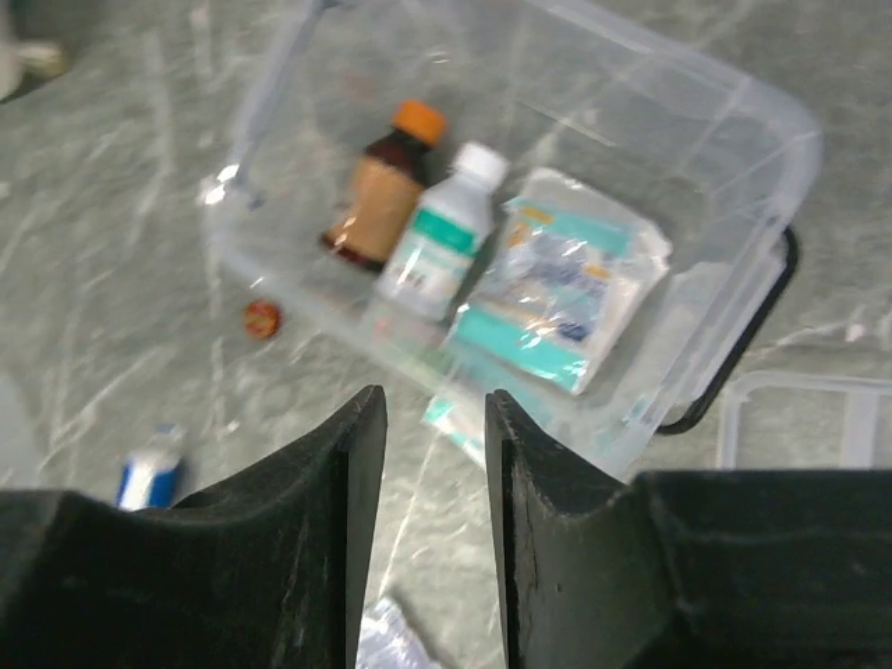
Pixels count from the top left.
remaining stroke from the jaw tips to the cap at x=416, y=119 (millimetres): 209
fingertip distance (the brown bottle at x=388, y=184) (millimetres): 192
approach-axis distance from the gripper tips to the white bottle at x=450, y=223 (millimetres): 156
